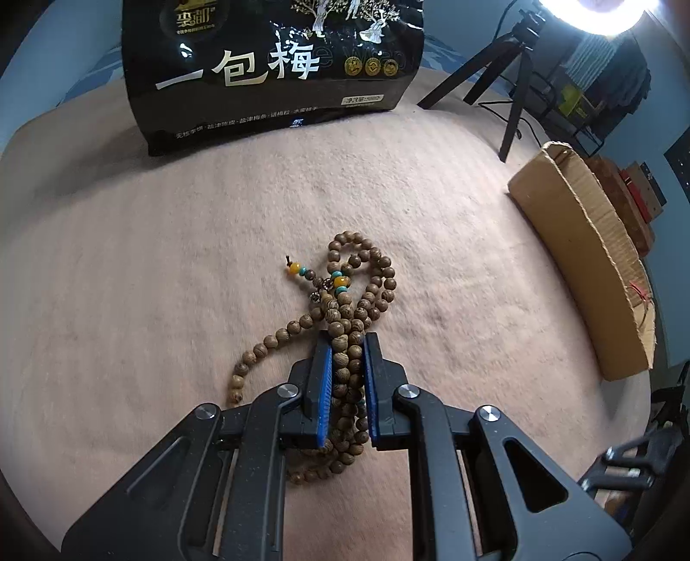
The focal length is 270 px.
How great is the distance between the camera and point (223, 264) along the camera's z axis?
0.422 feet

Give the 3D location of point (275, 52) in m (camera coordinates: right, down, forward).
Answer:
(-0.046, -0.143, 0.125)

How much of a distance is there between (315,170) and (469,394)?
0.174 meters

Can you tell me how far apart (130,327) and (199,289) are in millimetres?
45

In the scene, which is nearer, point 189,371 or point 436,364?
point 189,371

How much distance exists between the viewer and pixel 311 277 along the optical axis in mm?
135

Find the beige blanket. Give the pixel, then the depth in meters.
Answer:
(173, 259), 0.122 meters

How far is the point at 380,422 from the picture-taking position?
0.069 metres

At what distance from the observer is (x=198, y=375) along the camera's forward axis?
10.3cm

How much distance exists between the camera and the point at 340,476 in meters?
0.099

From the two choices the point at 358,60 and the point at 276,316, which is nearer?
the point at 276,316

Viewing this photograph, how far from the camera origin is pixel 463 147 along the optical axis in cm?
24.0

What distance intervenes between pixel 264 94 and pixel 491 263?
20.3 cm

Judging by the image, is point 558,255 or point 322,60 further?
point 558,255

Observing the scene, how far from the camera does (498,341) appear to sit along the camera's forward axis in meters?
0.152

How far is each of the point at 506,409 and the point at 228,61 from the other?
0.280 m

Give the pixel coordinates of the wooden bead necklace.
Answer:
[345,311]

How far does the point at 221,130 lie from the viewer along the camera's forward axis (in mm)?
156

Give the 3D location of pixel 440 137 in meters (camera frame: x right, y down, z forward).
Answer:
(0.098, -0.139, 0.237)
